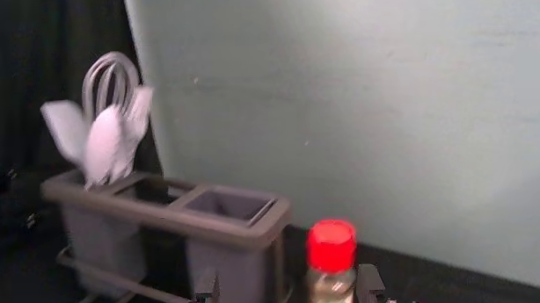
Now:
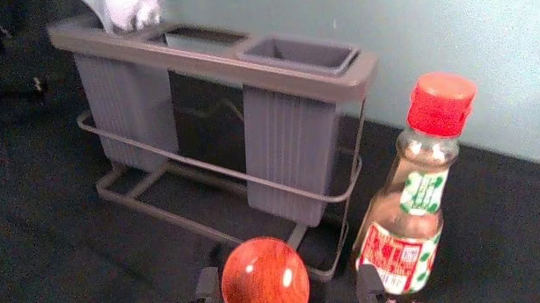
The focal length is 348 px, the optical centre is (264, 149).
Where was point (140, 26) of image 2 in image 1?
[113, 179]
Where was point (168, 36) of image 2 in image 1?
[133, 187]
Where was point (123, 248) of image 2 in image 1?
out of view
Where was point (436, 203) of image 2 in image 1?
out of view
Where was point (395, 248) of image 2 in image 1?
out of view
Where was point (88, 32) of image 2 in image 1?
[72, 187]
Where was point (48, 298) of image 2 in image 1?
out of view
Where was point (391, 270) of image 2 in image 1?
out of view
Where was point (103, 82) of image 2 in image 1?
[81, 224]
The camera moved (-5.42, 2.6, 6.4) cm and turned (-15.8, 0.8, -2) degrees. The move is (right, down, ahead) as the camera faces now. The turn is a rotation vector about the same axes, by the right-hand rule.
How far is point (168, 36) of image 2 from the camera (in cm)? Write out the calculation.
Same point in image 1: (133, 187)
Lens distortion: small
With the camera's turn undone = (133, 187) rotated by (15.8, -0.8, 2) degrees = (126, 85)
Parallax in y = 85 - 36 = 49 px
Pixels from centre = 85 - 149 = -64 px
Depth = (focal length * move down - pixels from centre * move ahead) / parallax = (348 * 2.6 - (-64) * 6.4) / 49 = (904.8 - (-409.6)) / 49 = 1314.4 / 49 = 26.8 cm
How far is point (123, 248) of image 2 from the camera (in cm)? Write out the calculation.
Same point in image 1: out of view, so can't triangulate
Depth by eye ~ 29.1 cm
